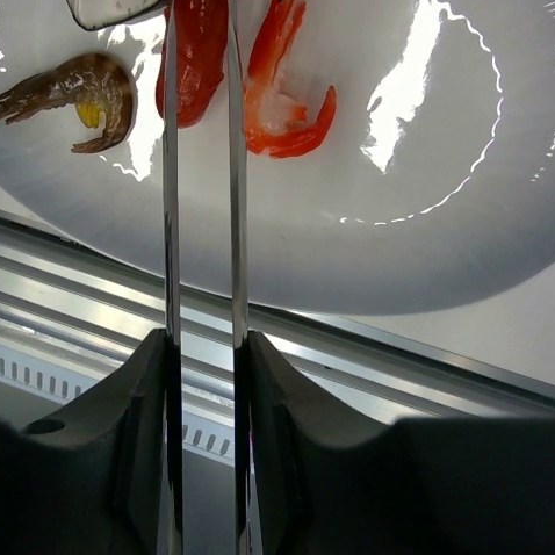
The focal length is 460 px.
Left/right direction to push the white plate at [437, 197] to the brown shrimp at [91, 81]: left.
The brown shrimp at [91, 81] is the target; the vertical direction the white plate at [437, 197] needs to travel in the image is up.
